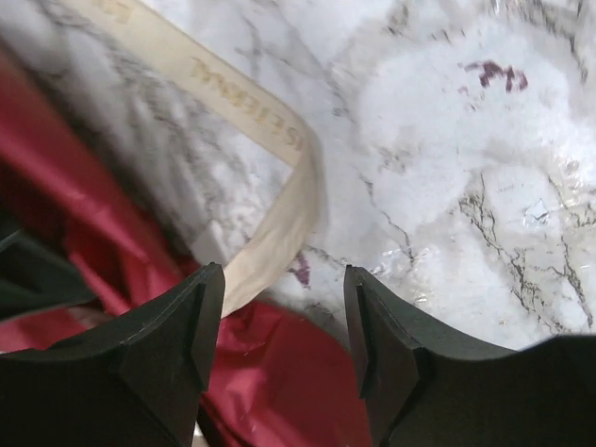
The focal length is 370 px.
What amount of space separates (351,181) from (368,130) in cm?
2.7

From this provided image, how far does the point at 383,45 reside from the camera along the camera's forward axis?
16.9 centimetres

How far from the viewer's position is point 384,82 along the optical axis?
17.4cm

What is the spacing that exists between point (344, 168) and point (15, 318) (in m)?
0.19

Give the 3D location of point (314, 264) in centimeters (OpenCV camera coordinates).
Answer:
(0.9, 2.3, 21.0)

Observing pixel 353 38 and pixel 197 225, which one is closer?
pixel 353 38

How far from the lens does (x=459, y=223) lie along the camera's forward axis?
0.18 metres

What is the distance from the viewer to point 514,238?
174 mm

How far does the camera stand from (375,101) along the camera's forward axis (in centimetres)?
17.7

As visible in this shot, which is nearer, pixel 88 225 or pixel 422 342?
pixel 422 342

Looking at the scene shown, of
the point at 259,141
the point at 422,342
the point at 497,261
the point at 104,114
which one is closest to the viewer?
the point at 422,342

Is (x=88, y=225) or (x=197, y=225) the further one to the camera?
(x=197, y=225)

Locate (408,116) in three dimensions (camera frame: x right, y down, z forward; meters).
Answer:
(0.052, -0.050, 0.174)

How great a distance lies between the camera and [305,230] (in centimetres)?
20.5

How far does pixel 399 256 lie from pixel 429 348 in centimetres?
13.0

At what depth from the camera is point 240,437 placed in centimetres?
18.0

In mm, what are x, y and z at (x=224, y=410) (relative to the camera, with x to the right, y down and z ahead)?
(-36, 92, 180)

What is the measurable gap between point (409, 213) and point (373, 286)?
3.18 inches

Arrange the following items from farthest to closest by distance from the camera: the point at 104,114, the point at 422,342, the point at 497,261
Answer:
the point at 104,114 → the point at 497,261 → the point at 422,342

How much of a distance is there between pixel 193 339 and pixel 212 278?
2.7cm

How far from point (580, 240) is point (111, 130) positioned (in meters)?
0.26

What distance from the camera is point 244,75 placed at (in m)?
0.19

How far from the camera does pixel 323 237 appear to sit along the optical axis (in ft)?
0.67
